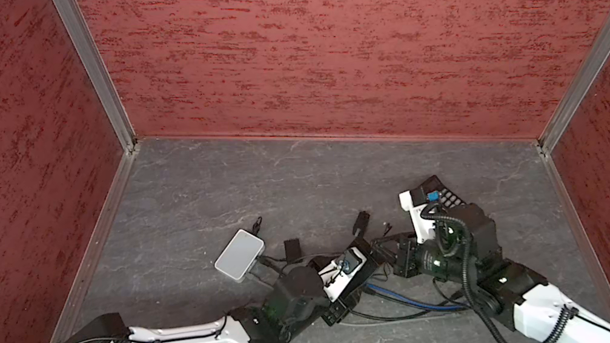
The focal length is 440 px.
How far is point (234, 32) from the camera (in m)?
1.013
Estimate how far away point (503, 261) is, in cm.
64.6
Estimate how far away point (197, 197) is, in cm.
111.3
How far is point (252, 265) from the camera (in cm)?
97.1
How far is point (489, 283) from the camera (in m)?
0.606
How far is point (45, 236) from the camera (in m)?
0.899
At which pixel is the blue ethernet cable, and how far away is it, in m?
(384, 291), 0.947 m
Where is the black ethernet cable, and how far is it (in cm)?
(265, 259), 98.0 cm
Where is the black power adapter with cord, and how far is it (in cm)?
(292, 247), 100.7 cm
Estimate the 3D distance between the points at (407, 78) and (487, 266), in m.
0.607
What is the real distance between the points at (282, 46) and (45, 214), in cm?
63.1
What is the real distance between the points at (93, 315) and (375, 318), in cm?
58.9
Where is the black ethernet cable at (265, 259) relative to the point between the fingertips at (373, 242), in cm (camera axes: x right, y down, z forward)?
-22.0, 6.2, 18.2
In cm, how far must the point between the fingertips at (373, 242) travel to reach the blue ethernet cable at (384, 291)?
20.0
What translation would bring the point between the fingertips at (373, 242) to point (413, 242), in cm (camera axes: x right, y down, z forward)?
5.3, -1.4, -9.2
